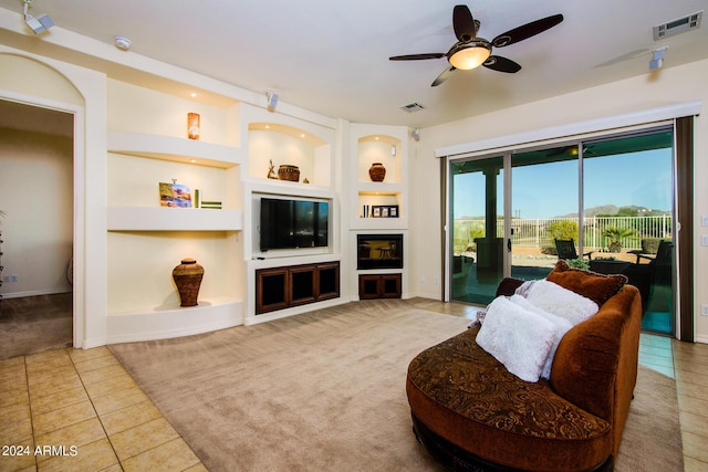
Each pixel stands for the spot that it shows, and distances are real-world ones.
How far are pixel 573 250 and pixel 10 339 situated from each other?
21.8 ft

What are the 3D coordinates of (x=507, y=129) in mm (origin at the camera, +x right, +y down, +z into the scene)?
(2272, -1575, 4750)

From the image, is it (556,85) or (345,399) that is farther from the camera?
(556,85)

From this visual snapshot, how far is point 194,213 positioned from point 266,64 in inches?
73.7

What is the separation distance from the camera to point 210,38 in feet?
9.91

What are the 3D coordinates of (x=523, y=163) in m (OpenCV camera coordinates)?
(2.49, -1.07, 4.70)

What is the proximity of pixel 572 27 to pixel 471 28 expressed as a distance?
122 centimetres

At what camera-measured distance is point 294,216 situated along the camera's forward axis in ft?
15.3

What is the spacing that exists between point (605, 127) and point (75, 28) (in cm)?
564

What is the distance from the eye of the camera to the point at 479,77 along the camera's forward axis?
3754mm

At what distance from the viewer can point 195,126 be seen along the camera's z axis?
3.94 m

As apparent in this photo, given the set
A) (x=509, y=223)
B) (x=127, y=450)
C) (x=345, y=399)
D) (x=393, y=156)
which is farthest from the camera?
(x=393, y=156)

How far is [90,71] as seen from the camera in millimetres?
3236

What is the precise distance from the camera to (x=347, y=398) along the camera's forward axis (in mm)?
2270

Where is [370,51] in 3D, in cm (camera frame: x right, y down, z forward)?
(16, -187, 324)

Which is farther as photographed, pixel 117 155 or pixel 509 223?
pixel 509 223

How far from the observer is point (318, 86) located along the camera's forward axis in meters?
4.05

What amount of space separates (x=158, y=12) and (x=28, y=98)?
1.51 metres

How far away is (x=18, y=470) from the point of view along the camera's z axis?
1611mm

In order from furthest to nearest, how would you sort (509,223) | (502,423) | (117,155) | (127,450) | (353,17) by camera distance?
(509,223) > (117,155) > (353,17) > (127,450) > (502,423)

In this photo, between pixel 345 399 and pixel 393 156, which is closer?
pixel 345 399

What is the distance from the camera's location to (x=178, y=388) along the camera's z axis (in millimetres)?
2424

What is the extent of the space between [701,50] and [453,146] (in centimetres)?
278
